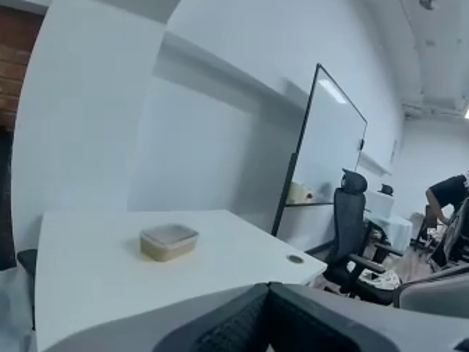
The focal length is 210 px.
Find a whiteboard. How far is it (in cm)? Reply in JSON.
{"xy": [333, 135], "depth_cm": 147.6}
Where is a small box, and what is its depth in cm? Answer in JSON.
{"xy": [166, 242], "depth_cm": 49.0}
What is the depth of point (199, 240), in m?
0.671
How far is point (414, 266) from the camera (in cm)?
295.9
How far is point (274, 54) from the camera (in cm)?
107.8
